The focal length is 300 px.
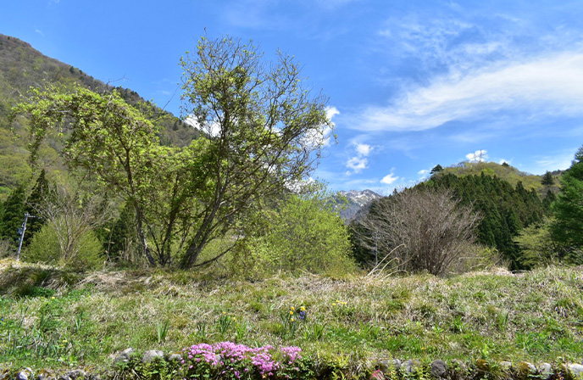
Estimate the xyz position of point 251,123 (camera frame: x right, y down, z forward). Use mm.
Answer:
(-1017, -1680, 7461)

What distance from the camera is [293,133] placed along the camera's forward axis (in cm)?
749

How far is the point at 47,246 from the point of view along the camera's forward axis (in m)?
21.9

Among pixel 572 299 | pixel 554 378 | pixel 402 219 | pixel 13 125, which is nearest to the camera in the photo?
pixel 554 378

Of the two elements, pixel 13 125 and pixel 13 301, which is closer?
pixel 13 301

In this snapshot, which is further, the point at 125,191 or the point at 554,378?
the point at 125,191

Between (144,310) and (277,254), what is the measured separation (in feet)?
18.4

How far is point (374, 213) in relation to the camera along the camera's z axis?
1919 centimetres

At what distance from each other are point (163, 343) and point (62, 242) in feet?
50.2

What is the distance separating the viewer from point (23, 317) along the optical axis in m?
3.79

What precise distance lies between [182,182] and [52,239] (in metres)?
20.3

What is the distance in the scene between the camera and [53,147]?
3008cm

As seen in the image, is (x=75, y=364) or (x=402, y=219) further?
(x=402, y=219)

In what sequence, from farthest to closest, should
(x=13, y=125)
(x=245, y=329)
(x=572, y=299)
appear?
(x=13, y=125) > (x=572, y=299) > (x=245, y=329)

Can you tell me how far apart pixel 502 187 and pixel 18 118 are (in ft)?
188

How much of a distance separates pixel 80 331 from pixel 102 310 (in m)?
0.72

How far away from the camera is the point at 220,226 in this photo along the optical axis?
28.0 feet

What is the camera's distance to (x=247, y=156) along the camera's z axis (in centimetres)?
768

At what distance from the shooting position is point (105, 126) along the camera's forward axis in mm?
6746

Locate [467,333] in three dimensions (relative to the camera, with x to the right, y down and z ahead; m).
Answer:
(2.01, 1.64, 3.38)

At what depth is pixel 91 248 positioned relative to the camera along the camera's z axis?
2239 centimetres

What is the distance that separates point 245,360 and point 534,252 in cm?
3414

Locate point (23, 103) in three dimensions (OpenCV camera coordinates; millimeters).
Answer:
(-5618, -1819, 6188)
